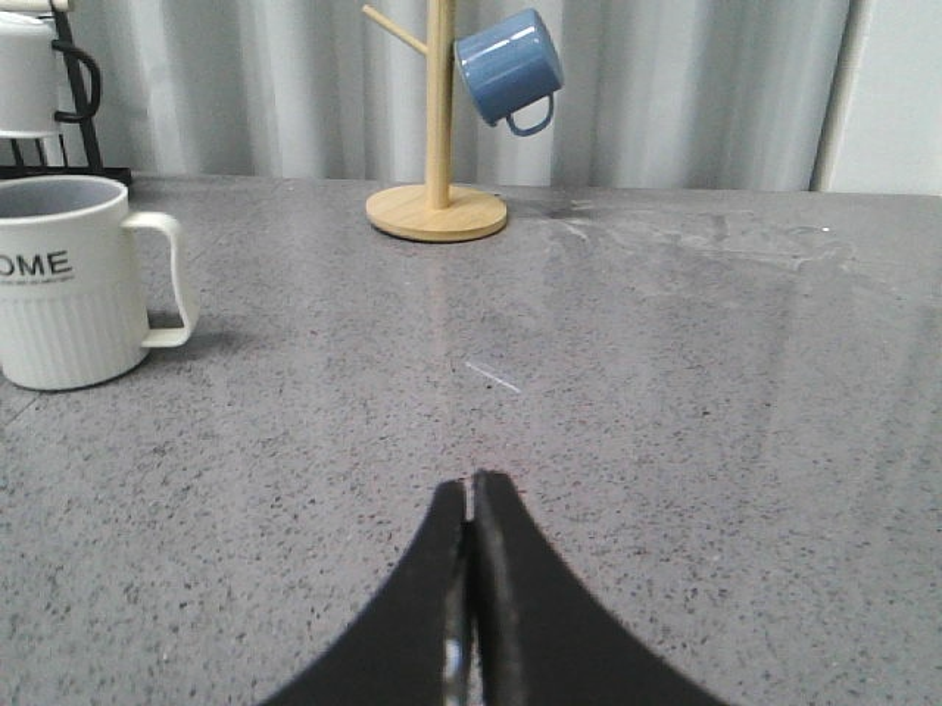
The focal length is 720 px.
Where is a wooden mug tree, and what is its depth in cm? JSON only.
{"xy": [433, 212], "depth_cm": 63.5}
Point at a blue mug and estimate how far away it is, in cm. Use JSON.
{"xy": [508, 62], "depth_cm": 55.7}
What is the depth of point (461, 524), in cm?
9.6
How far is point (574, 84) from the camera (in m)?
0.751
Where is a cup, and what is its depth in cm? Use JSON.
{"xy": [77, 330], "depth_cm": 37.3}
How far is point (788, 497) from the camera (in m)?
0.320
